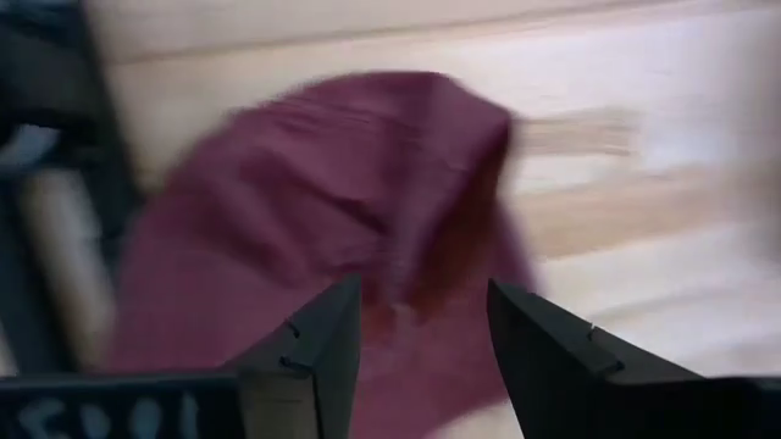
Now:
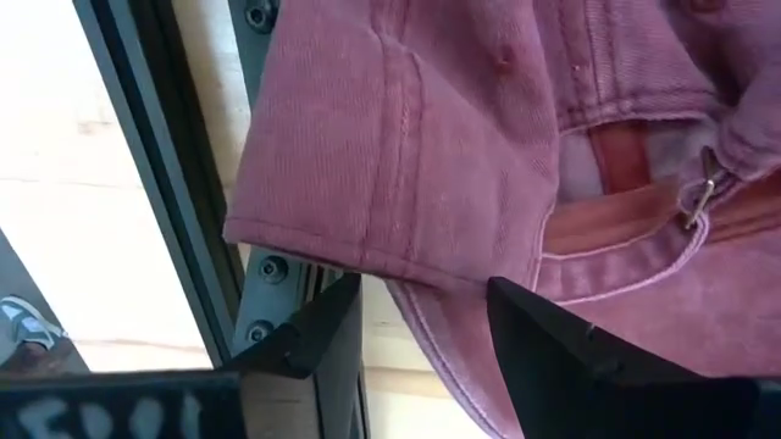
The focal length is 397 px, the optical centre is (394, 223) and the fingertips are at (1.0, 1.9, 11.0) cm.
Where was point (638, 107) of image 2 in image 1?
[350, 255]
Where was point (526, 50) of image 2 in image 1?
[275, 240]
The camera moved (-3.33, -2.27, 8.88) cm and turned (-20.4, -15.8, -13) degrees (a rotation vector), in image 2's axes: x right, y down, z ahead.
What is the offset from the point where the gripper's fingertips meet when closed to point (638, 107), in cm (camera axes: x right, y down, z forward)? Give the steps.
Match in image 1: (350, 255)
Lens distortion: small
Without the rotation = (350, 255) rotated by (20.4, 15.8, 13) degrees = (471, 112)
Shift in x = 471 - 638 = -167 px
Pixels from centre = 471 - 394 = 77 px
Depth = (focal length * move right - pixels from centre * move ahead) / shift = (397 * (-3.33) - 77 * 8.88) / (-167) = (-1322.01 - 683.76) / (-167) = -2005.77 / (-167) = 12.0 cm
Right of the camera = (x - centre x) * depth / focal length = (638 - 394) * 12.0 / 397 = 7.4 cm
Down from the camera = (y - centre y) * depth / focal length = (107 - 223) * 12.0 / 397 = -3.5 cm
Offset = (right, down, depth) - fingertips = (7.4, -3.5, 12.0) - (1.0, 1.9, 11.0) = (6.4, -5.4, 1.0) cm
Between the fingers? no
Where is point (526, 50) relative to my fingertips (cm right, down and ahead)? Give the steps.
Match in image 1: (275, 240)
Lens distortion: small
Without the rotation = (275, 240) rotated by (20.4, 15.8, 13) degrees = (400, 81)
Shift in x = 400 - 526 = -126 px
Pixels from centre = 400 - 394 = 6 px
Depth = (focal length * move right - pixels from centre * move ahead) / shift = (397 * (-3.33) - 6 * 8.88) / (-126) = (-1322.01 - 53.28) / (-126) = -1375.29 / (-126) = 10.9 cm
Right of the camera = (x - centre x) * depth / focal length = (526 - 394) * 10.9 / 397 = 3.6 cm
Down from the camera = (y - centre y) * depth / focal length = (50 - 223) * 10.9 / 397 = -4.7 cm
Offset = (right, down, depth) - fingertips = (3.6, -4.7, 10.9) - (1.0, 1.9, 11.0) = (2.6, -6.6, -0.1) cm
Between the fingers? no
